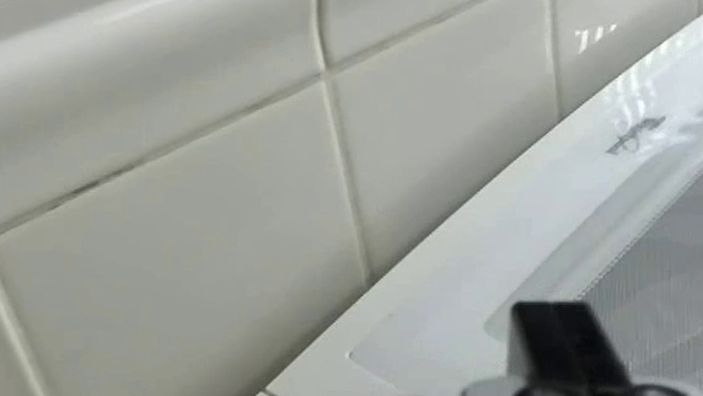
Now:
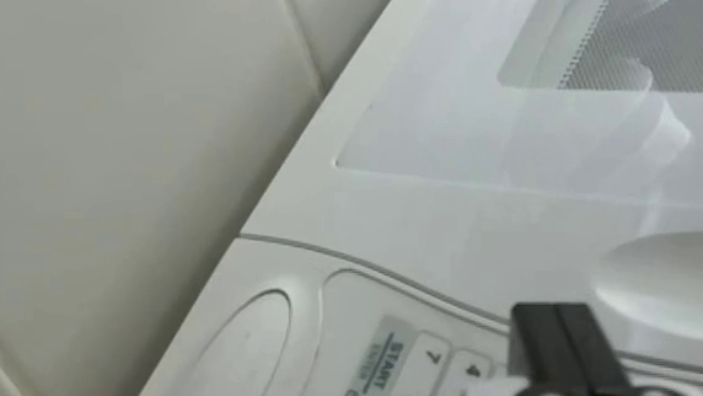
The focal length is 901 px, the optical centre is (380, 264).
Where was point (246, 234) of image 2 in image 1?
[268, 391]
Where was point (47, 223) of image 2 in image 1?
[127, 357]
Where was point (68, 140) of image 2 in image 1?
[157, 303]
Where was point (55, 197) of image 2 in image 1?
[138, 340]
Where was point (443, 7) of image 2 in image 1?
[472, 248]
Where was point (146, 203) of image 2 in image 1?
[204, 351]
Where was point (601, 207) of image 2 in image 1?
out of view
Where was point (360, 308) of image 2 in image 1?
out of view
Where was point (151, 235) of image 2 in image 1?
[201, 374]
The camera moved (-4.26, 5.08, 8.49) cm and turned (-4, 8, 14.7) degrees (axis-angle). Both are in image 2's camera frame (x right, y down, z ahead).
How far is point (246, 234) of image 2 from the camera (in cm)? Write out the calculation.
Match in image 1: (268, 391)
Lens distortion: small
Without the rotation = (268, 391) rotated by (4, -8, -14.7) degrees = (169, 371)
Parallax in y = 371 - 234 = 137 px
Pixels from centre = 371 - 264 = 107 px
Depth = (focal length * move down - pixels from centre * move ahead) / parallax = (901 * 5.08 - 107 * 8.49) / 137 = (4577.08 - 908.43) / 137 = 3668.65 / 137 = 26.8 cm
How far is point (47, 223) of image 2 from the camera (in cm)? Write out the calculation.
Match in image 1: (127, 357)
Lens distortion: small
Without the rotation = (127, 357) rotated by (4, -8, -14.7) degrees = (14, 377)
Parallax in y = 377 - 223 = 154 px
Pixels from centre = 377 - 264 = 113 px
Depth = (focal length * move down - pixels from centre * move ahead) / parallax = (901 * 5.08 - 113 * 8.49) / 154 = (4577.08 - 959.37) / 154 = 3617.71 / 154 = 23.5 cm
